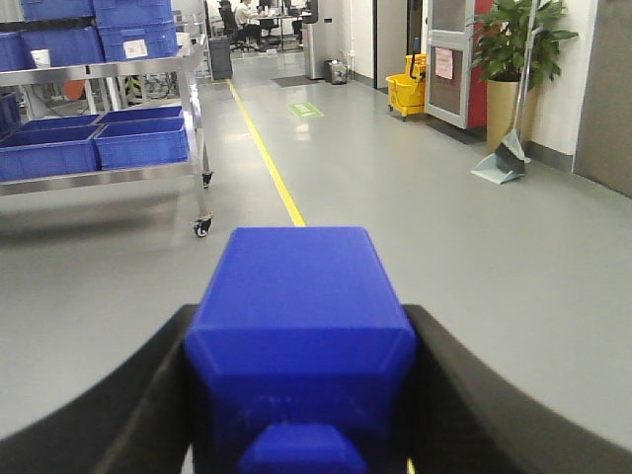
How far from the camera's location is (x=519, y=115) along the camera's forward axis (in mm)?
3000

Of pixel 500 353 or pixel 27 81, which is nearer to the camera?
pixel 500 353

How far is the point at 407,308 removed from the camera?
10.9 cm

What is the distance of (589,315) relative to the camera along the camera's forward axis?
173.2 cm

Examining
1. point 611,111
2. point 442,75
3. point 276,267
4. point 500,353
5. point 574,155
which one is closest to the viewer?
point 276,267

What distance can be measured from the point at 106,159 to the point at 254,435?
247.1 centimetres

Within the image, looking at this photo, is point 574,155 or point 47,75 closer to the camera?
point 47,75

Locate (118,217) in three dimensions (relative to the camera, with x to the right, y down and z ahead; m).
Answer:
(-1.055, 0.013, 2.752)

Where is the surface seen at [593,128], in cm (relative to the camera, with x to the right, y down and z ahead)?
(159.4, -48.2, 274.0)

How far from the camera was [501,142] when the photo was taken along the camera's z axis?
3.081m

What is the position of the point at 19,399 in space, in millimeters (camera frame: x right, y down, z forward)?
(-886, 567, 1512)

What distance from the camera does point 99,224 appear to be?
2.680 meters

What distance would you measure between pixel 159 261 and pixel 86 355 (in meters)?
0.645

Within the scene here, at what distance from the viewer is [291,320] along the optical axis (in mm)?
94

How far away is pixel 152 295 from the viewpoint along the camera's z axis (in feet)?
6.564

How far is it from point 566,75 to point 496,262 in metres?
1.452

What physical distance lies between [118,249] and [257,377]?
2484 mm

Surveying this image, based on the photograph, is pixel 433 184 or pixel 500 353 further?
pixel 433 184

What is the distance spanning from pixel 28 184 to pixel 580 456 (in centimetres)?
250.9

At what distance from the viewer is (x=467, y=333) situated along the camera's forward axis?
65.97 inches

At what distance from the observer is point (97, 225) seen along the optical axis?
2667mm

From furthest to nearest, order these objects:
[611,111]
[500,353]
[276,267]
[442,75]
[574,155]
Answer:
1. [442,75]
2. [574,155]
3. [611,111]
4. [500,353]
5. [276,267]

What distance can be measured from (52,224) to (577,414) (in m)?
2.585
